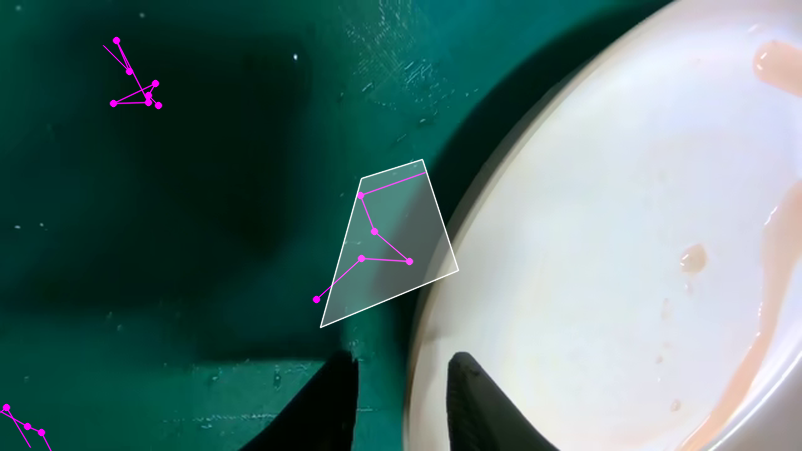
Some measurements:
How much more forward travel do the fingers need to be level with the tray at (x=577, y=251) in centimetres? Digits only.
2.3
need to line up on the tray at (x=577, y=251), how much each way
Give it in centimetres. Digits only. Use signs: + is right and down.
4.7, -1.9
